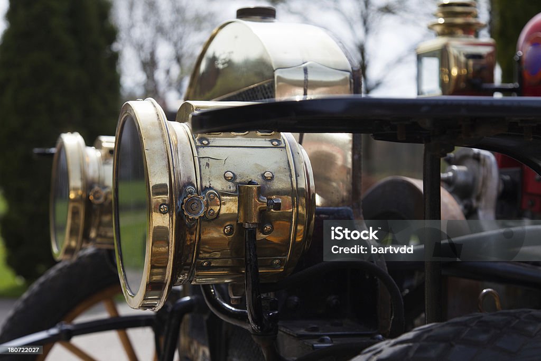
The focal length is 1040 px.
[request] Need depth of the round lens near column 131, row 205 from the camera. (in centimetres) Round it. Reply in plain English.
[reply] The round lens near column 131, row 205 lies at roughly 136 cm from the camera.
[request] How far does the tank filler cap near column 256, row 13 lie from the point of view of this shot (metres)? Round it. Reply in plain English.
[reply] Along the camera's viewing axis, the tank filler cap near column 256, row 13 is 1.55 m out.
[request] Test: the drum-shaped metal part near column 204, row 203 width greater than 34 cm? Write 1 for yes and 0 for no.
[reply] 0
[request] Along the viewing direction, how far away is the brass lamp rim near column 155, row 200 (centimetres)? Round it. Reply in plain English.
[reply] The brass lamp rim near column 155, row 200 has a depth from the camera of 115 cm.
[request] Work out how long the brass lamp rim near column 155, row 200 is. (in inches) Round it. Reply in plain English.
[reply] At full length, the brass lamp rim near column 155, row 200 measures close to 9 in.
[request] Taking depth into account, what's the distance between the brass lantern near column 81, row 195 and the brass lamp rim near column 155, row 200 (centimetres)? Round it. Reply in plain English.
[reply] Taking depth into account, the brass lantern near column 81, row 195 and the brass lamp rim near column 155, row 200 are 51 cm apart.
